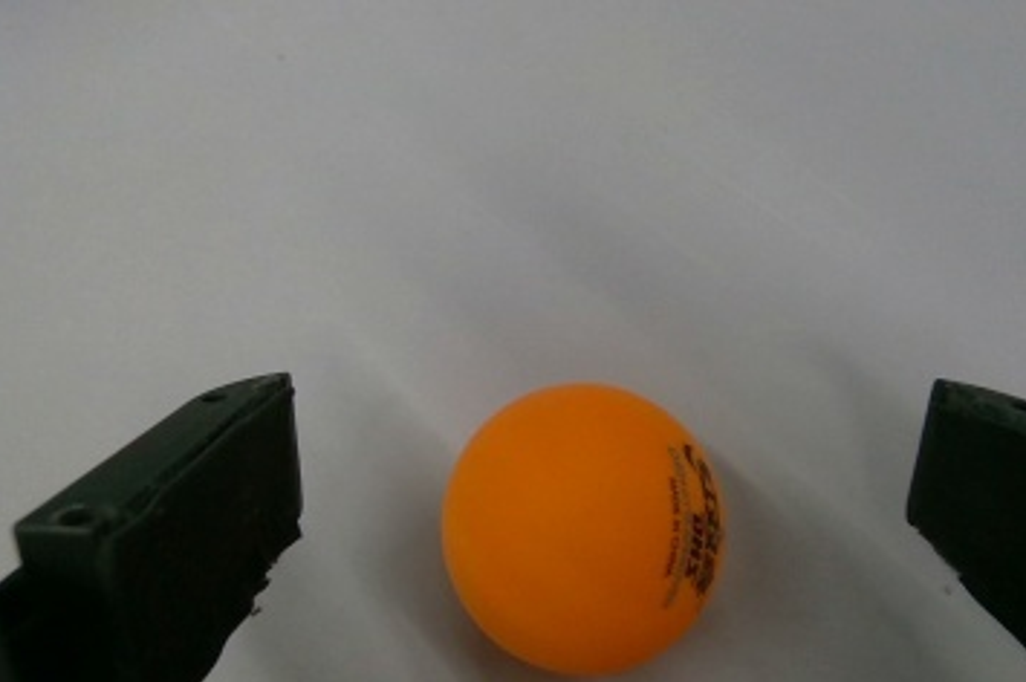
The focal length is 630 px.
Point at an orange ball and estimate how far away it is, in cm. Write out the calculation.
Location: (579, 507)
Edge pixels: (452, 476), (712, 580)
Size in pixels = √((712 − 452)² + (580 − 476)²) = 280 px
Actual size ≈ 3.7 cm
Depth = focal length × actual size ÷ size in pixels = 630 × 3.7 ÷ 280 = 8.3 cm
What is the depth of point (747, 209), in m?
0.142
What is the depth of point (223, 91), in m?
0.160
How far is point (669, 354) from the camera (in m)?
0.126
